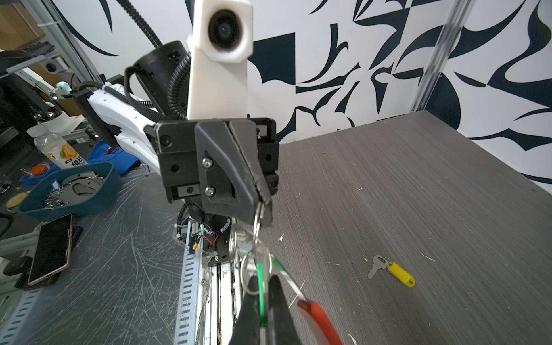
### If the small silver key at <380, 262> were pushed a little toward the right edge of the frame, would it get farther from the centre?
yes

### Which side of the small silver key at <380, 262> do I nudge, right or left, so it ends up farther from the middle of the image?
left

